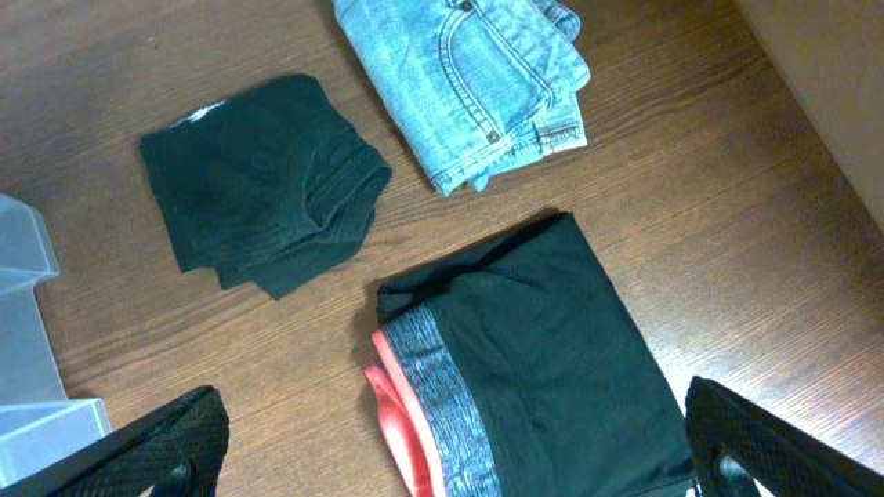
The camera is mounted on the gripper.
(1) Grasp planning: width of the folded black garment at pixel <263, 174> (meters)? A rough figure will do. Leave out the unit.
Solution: 0.16
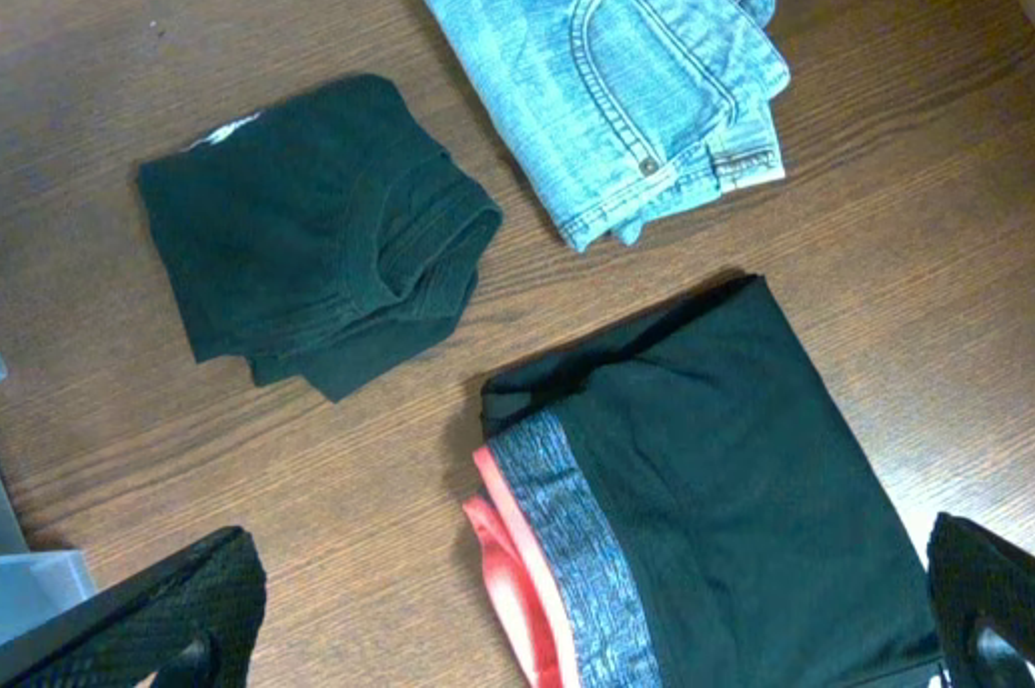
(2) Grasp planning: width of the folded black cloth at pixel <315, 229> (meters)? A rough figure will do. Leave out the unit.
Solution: 0.17
